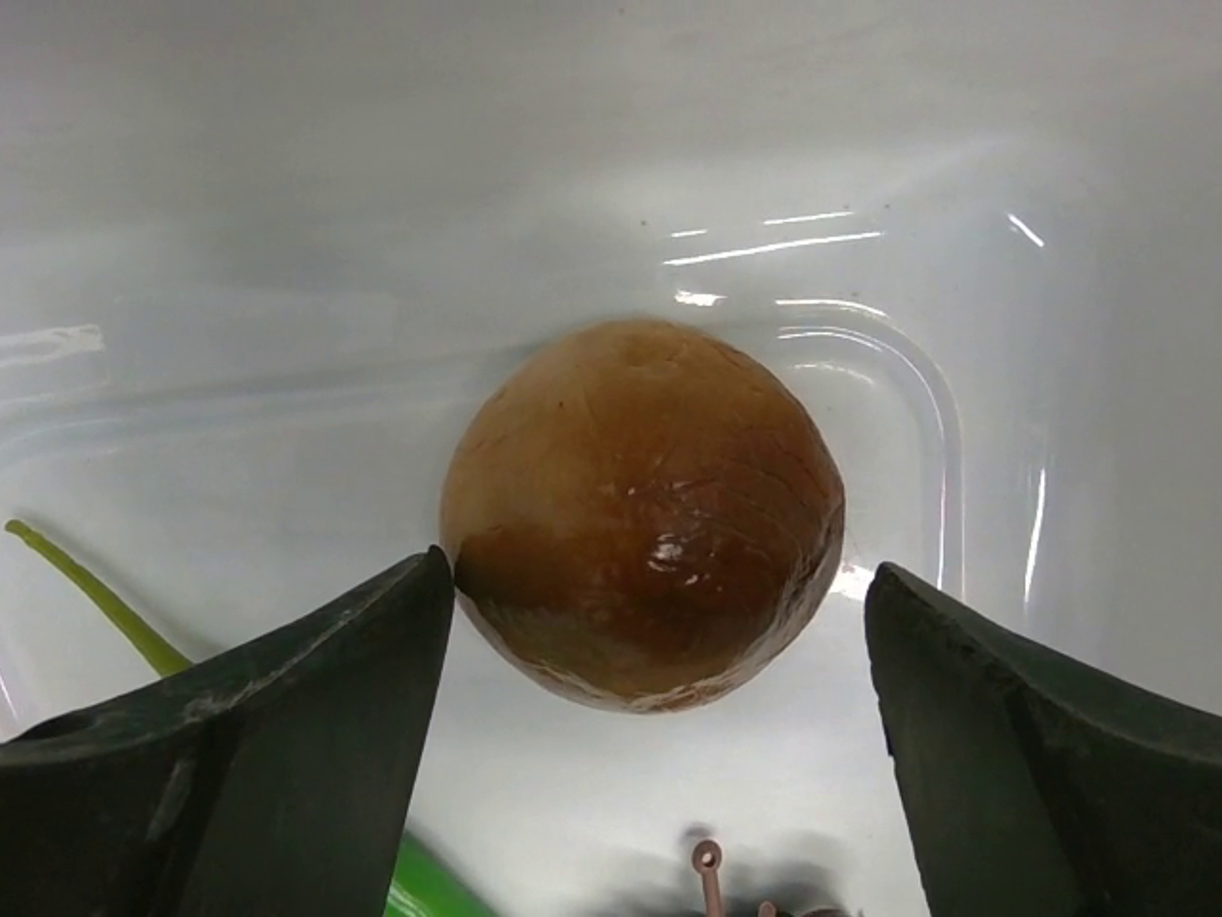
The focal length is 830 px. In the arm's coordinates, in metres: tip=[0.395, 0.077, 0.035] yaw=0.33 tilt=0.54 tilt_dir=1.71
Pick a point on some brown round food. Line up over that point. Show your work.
Brown round food: at (646, 497)
Where the gripper would land: (652, 570)
Error right in the picture ≈ -0.003 m
Error up in the picture ≈ 0.023 m
Picture right, in the arm's axes = (cos(yaw), sin(yaw)) = (cos(0.33), sin(0.33)) = (0.946, 0.324)
Picture up, in the arm's axes = (-sin(yaw), cos(yaw)) = (-0.324, 0.946)
Move = error right · picture right + error up · picture up = -0.003 · (0.946, 0.324) + 0.023 · (-0.324, 0.946) = (-0.010, 0.021) m
Target = tip + move = (0.395, 0.077) + (-0.010, 0.021) = (0.385, 0.098) m
Distance to move = √((-0.010)² + 0.021²) = 0.023 m
Already lined up (within 0.02 m)? 0.023 ≥ 0.02, so no
